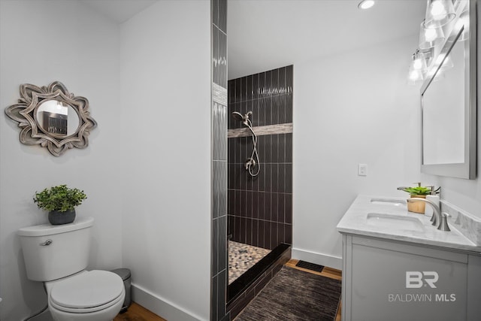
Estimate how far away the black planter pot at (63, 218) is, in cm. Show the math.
Edges: (47, 218), (75, 215)
True span ≈ 19.8 cm
Span in the image = √((75 - 47)² + (218 - 215)²) = 28 px
Focal length ≈ 220 px
Depth = focal length · true span / span in the image = 220 · 19.8 / 28 = 155.6 cm
